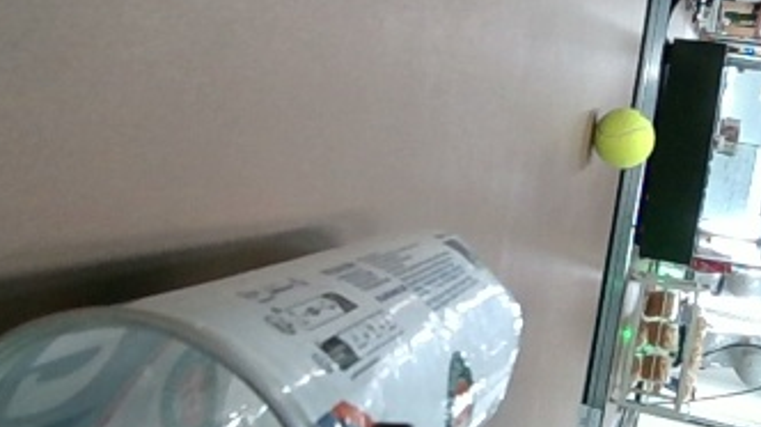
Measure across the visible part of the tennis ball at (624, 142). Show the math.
True size ≈ 6.7 cm
Endpoints: (624, 109), (624, 168)
Apparent size = 168 - 109 = 59 px
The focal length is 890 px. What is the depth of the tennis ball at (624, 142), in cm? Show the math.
Distance from the camera = focal length × true size / apparent size = 890 × 6.7 / 59 = 101.1 cm
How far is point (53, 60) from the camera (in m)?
0.172
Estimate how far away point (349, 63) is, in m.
0.313
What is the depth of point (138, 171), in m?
0.204
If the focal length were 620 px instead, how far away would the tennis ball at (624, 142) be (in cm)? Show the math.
Distance from the camera = focal length × true size / apparent size = 620 × 6.7 / 59 = 70.4 cm
